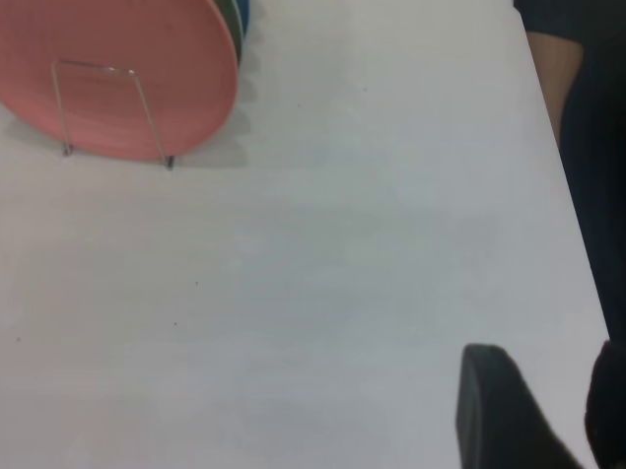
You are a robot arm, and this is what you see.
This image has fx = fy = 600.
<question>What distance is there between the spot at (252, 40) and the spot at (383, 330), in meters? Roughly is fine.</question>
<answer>approx 0.32 meters</answer>
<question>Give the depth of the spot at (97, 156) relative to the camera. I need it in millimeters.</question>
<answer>Close to 508 millimeters.</answer>
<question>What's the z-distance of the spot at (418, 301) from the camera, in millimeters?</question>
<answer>Depth: 471 millimeters.</answer>
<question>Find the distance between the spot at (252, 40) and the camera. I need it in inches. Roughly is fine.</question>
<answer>24 inches, roughly.</answer>
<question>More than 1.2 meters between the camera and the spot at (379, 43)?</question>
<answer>nope</answer>
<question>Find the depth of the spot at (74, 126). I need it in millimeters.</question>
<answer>Roughly 491 millimeters from the viewpoint.</answer>
